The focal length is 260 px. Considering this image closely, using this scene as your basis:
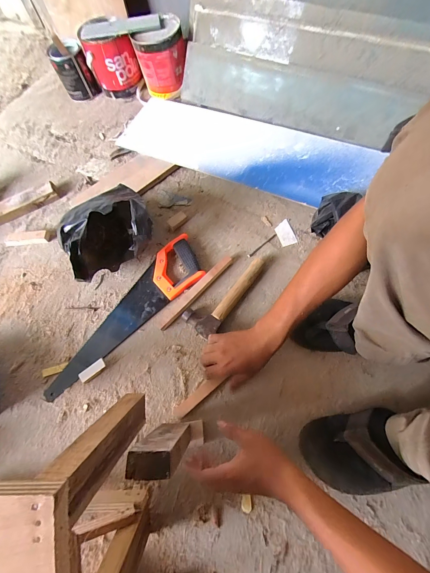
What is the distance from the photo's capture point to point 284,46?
2.258 ft

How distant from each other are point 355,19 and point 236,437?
0.958m

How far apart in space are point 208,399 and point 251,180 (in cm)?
54.0

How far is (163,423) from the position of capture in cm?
48.4

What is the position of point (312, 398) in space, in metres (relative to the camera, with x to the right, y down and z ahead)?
(0.188, 0.213, 0.486)

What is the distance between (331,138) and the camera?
0.702 meters

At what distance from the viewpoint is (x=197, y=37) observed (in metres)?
0.720

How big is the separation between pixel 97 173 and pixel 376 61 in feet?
2.550

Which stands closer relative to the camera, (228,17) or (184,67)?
(228,17)

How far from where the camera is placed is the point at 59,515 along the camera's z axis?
222 mm

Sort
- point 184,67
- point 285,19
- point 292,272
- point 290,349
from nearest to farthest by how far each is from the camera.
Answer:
1. point 290,349
2. point 292,272
3. point 285,19
4. point 184,67

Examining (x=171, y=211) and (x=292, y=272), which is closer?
(x=292, y=272)

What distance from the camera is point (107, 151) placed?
2.563 feet

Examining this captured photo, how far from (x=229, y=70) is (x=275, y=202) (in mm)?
435

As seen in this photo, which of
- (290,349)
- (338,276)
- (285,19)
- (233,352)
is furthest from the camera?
(285,19)

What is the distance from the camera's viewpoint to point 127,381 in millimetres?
521

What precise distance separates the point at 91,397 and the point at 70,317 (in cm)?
18.5

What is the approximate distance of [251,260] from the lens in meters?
0.597

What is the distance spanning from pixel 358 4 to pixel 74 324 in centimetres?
100.0

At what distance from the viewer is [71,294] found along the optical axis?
608 millimetres

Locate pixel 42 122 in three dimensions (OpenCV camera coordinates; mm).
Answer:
(-560, -536, 854)

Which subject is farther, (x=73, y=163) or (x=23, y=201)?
(x=73, y=163)

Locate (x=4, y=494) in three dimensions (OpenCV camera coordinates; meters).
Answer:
(-0.178, 0.176, 0.222)
